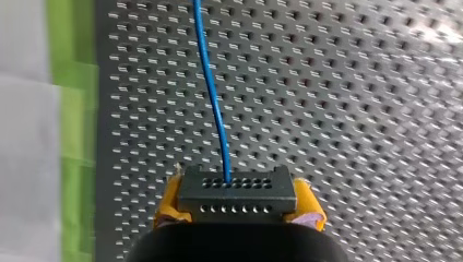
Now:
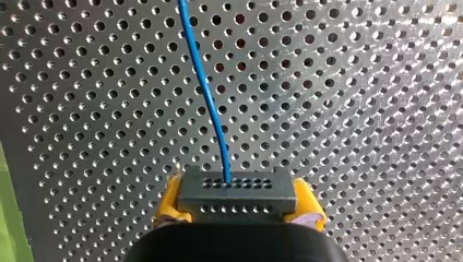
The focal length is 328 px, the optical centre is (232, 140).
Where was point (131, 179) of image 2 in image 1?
hidden
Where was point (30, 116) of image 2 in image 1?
[124, 122]
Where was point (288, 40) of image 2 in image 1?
[370, 87]
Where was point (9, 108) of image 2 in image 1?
[108, 113]
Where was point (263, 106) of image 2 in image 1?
[335, 143]
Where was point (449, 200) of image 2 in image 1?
out of view
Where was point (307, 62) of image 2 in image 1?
[384, 109]
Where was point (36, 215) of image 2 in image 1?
[108, 210]
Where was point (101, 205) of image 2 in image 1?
hidden
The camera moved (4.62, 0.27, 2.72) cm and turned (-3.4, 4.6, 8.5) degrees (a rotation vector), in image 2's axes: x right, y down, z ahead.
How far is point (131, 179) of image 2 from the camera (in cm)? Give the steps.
Same point in image 1: hidden, so can't triangulate
Estimated depth ≈ 34.1 cm
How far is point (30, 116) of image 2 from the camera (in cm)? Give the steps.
Same point in image 1: (124, 122)
Lens distortion: small
With the camera's turn undone = (124, 122) rotated by (3.4, -4.6, -8.5) degrees = (91, 120)
Disparity in x = 91 - 30 = 61 px
Pixels from centre = 91 - 232 = -141 px
Depth = (focal length × move right - pixels from centre × move ahead) / disparity = (328 × 4.62 - (-141) × 2.72) / 61 = (1515.36 - (-383.52)) / 61 = 1898.88 / 61 = 31.1 cm
